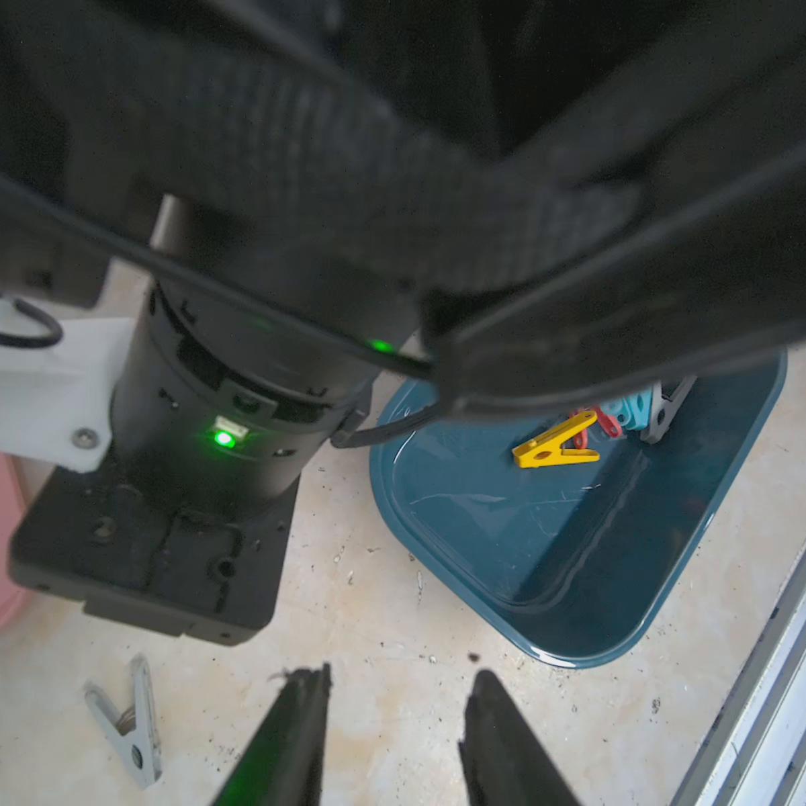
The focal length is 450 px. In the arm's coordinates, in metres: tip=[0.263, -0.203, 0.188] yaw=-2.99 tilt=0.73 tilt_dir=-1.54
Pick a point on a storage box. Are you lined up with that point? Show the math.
Storage box: pixel (557, 551)
Where the gripper would land if lowered straight down: (346, 595)
Error right in the image: about 0.131 m
Error up in the image: about 0.023 m
Image right, in the arm's axes = (cos(yaw), sin(yaw)) = (cos(-2.99), sin(-2.99)) = (-0.989, -0.151)
Image up, in the arm's axes = (-sin(yaw), cos(yaw)) = (0.151, -0.989)
Move = error right * image right + error up * image up = 0.131 * (-0.989, -0.151) + 0.023 * (0.151, -0.989) = (-0.126, -0.043) m
Goal = tip + move = (0.263, -0.203) + (-0.126, -0.043) = (0.137, -0.246) m
Length of the move = sqrt((-0.126)^2 + (-0.043)^2) = 0.133 m
Lined up (within 0.02 m)? 0.133 >= 0.02, so no
